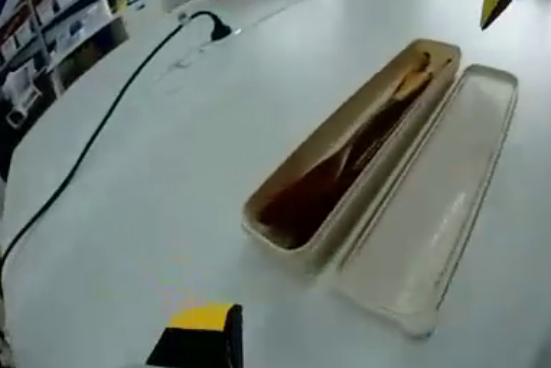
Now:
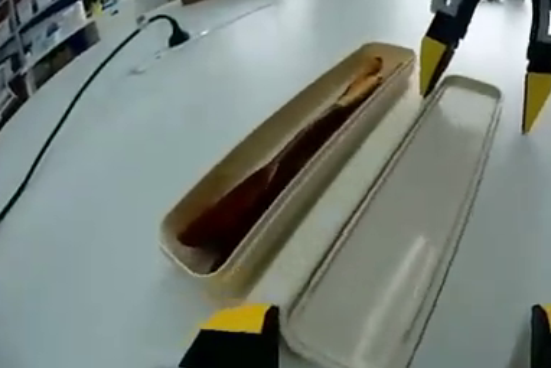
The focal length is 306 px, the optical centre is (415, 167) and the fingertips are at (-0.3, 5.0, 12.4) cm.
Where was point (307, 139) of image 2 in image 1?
[372, 129]
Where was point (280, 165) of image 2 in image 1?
[351, 151]
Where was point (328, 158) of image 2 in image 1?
[392, 146]
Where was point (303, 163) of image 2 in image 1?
[374, 153]
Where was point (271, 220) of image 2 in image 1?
[347, 203]
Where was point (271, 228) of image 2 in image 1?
[347, 211]
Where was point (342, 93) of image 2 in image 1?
[396, 87]
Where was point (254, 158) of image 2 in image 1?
[324, 146]
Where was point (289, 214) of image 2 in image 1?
[361, 196]
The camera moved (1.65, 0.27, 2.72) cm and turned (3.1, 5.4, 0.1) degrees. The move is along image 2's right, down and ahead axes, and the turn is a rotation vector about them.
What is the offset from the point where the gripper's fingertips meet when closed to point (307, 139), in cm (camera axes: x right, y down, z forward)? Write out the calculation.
In image 1: (372, 129)
Lens distortion: too large to triangulate
Depth ~ 18.2 cm
Right of the camera ~ -6.7 cm
Down from the camera ~ -1.8 cm
Offset = (right, down, depth) - fingertips = (-6.7, -1.8, 18.2) - (-0.3, 5.0, 12.4) = (-6.4, -6.8, 5.8) cm
Between the fingers? no
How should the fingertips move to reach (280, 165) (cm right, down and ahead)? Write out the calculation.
In image 1: (351, 151)
Lens distortion: too large to triangulate
Depth ~ 16.6 cm
Right of the camera ~ -7.9 cm
Down from the camera ~ -0.2 cm
Offset = (right, down, depth) - fingertips = (-7.9, -0.2, 16.6) - (-0.3, 5.0, 12.4) = (-7.6, -5.2, 4.2) cm
Between the fingers? no
